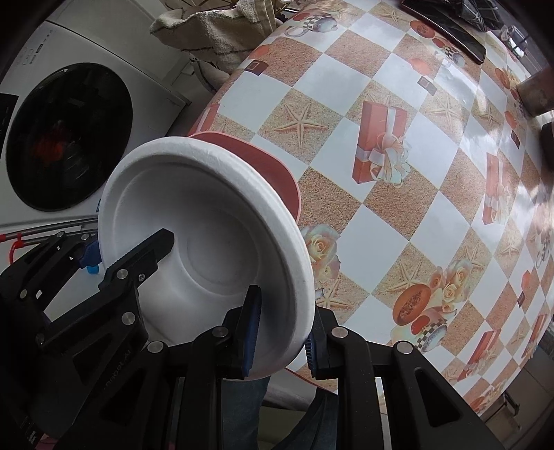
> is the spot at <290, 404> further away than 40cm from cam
yes
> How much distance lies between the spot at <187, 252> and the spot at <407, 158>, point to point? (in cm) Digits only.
22.2
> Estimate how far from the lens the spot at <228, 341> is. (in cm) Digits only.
7.2
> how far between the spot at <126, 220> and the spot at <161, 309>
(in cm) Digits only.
6.5
